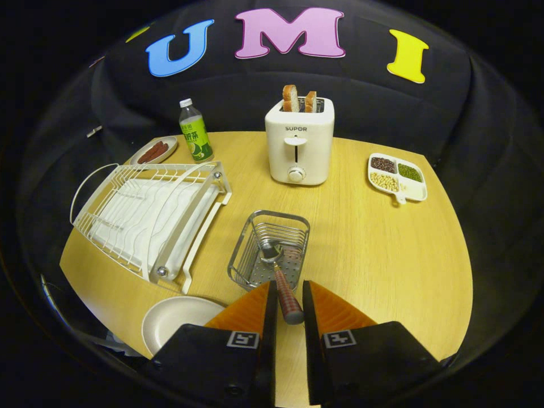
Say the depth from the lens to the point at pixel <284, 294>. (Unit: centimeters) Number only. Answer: 12.2
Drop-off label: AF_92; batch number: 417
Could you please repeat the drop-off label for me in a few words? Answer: It is AF_92.
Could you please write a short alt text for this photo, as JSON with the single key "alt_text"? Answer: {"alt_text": "A gripper reaching over a table with kitchen items, with large colourful letters on a dark backdrop"}
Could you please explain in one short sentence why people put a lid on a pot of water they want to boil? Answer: A lid traps heat and steam, so the water boils sooner.
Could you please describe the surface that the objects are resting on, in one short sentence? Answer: They are on a light wood-coloured tabletop.
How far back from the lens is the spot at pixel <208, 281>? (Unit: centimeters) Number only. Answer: 24.7
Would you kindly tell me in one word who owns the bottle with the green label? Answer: Unknown
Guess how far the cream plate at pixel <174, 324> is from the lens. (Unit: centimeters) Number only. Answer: 18.5
